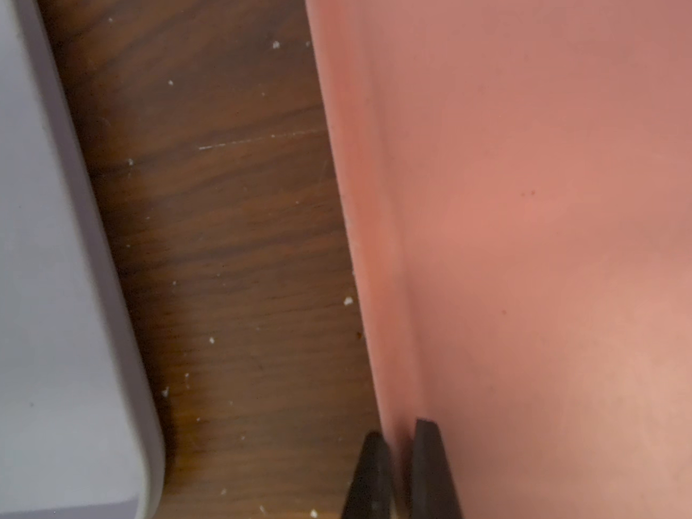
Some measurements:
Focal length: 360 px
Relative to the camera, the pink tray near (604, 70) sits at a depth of 8.2 cm.
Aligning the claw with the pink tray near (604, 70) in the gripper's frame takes 5.2 cm to the right and 7.9 cm up.
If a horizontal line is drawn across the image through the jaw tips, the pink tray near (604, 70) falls above it.
